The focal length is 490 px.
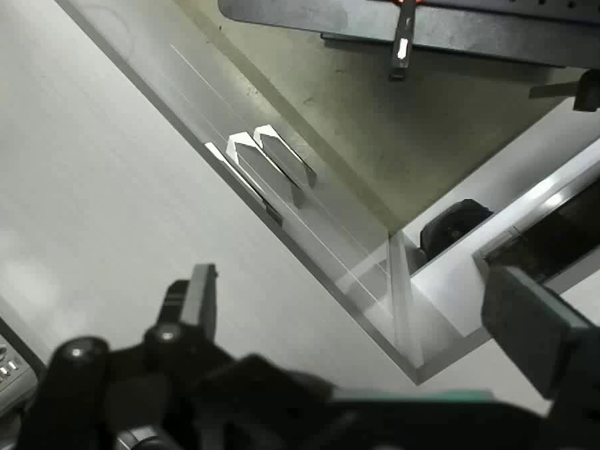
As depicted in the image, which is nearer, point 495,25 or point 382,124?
point 495,25

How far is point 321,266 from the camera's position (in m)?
0.661

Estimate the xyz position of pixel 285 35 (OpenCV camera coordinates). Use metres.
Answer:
(-0.044, -0.557, 1.451)

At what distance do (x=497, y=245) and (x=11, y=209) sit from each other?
0.807 meters

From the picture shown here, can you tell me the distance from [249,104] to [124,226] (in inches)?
33.74

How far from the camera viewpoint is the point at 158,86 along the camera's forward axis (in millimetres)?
676

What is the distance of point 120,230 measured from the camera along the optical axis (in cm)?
64.9

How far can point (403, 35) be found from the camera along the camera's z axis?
507 mm

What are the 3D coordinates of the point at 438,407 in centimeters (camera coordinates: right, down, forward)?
(2.7, 3.5, 9.8)

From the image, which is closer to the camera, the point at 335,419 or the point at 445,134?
the point at 335,419

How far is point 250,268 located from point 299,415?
543 mm

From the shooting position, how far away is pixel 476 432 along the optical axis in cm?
9.1

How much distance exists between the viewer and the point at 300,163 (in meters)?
1.196

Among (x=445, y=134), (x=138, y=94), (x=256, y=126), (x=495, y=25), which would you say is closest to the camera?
(x=495, y=25)

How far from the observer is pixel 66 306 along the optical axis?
0.698 m

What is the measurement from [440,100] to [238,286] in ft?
3.302

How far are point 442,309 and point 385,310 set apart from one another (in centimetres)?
25.5

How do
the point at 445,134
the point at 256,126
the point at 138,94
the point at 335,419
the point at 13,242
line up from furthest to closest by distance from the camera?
the point at 445,134
the point at 256,126
the point at 13,242
the point at 138,94
the point at 335,419

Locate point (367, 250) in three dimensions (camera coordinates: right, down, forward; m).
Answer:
(0.148, 0.056, 1.100)

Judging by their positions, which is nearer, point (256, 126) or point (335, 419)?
point (335, 419)

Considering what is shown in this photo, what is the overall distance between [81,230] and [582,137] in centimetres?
100.0

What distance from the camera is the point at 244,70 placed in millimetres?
1491

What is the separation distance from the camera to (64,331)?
27.95 inches
